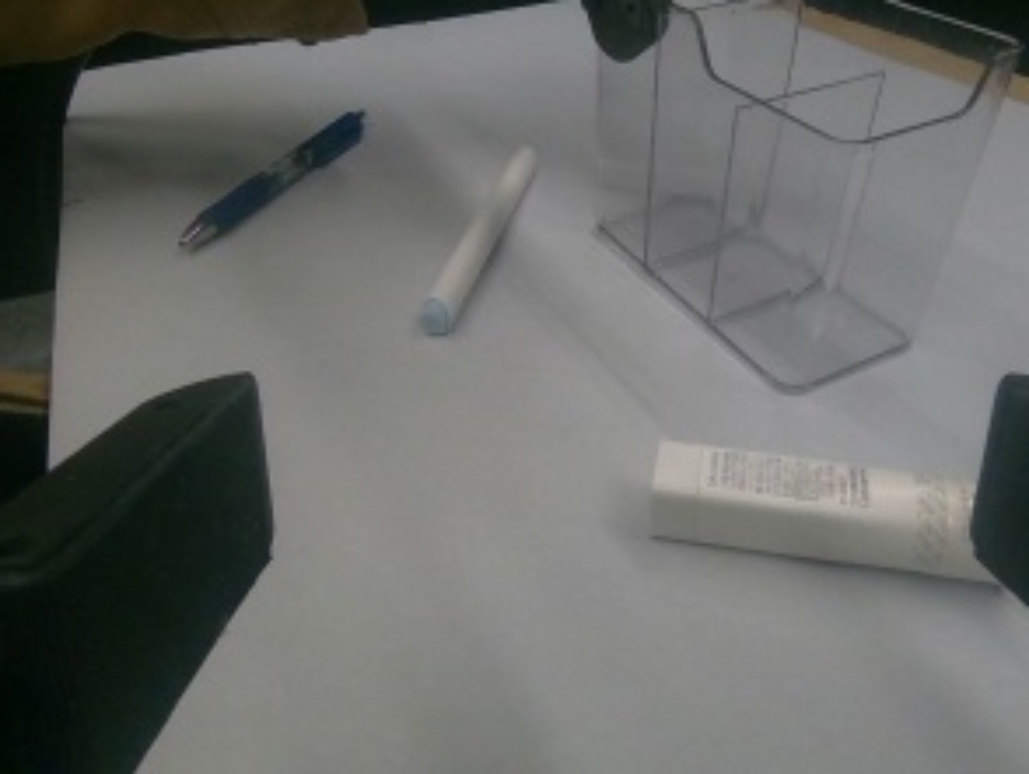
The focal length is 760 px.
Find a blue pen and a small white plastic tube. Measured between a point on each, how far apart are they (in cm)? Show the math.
Blue pen: pixel (341, 134), depth ≈ 40.6 cm
Small white plastic tube: pixel (736, 499), depth ≈ 18.7 cm
Gap in the image plane ≈ 21.7 cm
Depth gap = 40.6 − 18.7 = 21.9 cm
Straight-line distance = √(gap in the image plane² + depth gap²) = √(21.7² + 21.9²) = 30.8 cm
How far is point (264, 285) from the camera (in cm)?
30.4
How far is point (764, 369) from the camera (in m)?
0.252
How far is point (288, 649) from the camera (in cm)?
18.0
